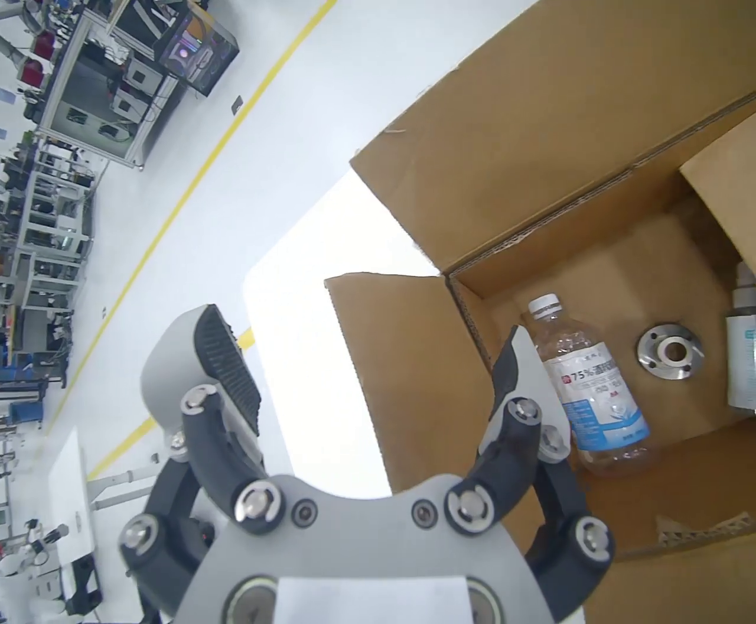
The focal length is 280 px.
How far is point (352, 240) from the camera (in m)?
0.478
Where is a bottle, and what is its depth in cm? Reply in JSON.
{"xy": [610, 429], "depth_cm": 24.3}
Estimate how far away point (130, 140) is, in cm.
259.5
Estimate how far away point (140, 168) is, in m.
2.767
